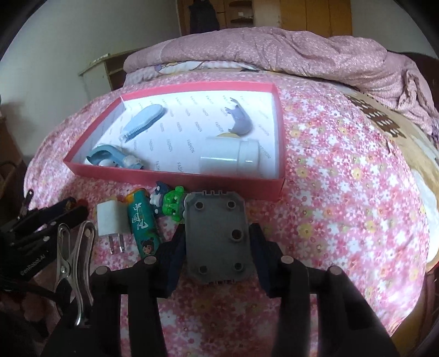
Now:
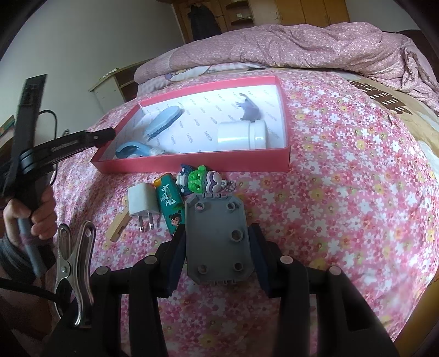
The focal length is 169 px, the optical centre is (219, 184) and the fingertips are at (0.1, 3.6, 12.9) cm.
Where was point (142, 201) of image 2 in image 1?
[112, 222]
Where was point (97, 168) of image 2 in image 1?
[70, 169]
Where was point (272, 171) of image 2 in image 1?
[260, 199]
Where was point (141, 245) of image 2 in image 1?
[112, 267]
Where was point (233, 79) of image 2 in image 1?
[225, 81]
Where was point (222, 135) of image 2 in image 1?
[206, 153]
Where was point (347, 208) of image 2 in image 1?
[336, 247]
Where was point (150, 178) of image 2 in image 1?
[123, 190]
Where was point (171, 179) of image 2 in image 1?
[144, 197]
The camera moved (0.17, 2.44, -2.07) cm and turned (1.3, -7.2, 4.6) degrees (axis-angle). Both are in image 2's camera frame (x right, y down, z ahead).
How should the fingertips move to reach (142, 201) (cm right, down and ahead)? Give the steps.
Same point in image 1: (112, 222)
Lens distortion: too large to triangulate
Estimated depth: about 14.4 cm
Right of the camera: about -7.1 cm
Down from the camera: about 1.5 cm
From the fingertips = (right, down, depth) - fingertips = (-7.1, 1.5, 14.4) - (0.1, 3.6, 12.9) = (-7.2, -2.1, 1.5) cm
Between the fingers? no
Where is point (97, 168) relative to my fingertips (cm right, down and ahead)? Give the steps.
Same point in image 1: (70, 169)
Lens distortion: too large to triangulate
Estimated depth: about 22.1 cm
Right of the camera: about -19.7 cm
Down from the camera: about -2.6 cm
From the fingertips = (right, down, depth) - fingertips = (-19.7, -2.6, 22.1) - (0.1, 3.6, 12.9) = (-19.8, -6.2, 9.2) cm
Between the fingers? no
